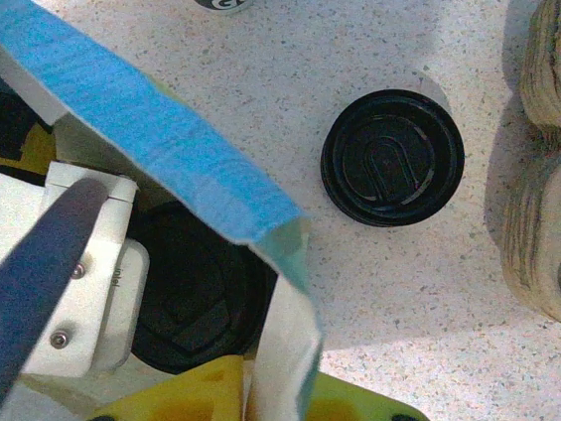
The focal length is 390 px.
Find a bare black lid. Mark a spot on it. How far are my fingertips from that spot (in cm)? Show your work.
Where the fingertips would meet: pixel (250, 374), depth ≈ 9.3 cm
Bare black lid: pixel (393, 157), depth ≈ 27.0 cm
Forward = object depth - fingertip depth = 27.0 - 9.3 = 17.7 cm
Right of the fingertips ≈ 10.2 cm
Down from the fingertips ≈ -8.5 cm
Distance = √(forward² + right² + down²) = √(17.7² + 10.2² + (-8.5)²) = 22.1 cm
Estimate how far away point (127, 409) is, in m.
0.066
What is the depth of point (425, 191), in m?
0.267
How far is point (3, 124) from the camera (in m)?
0.135
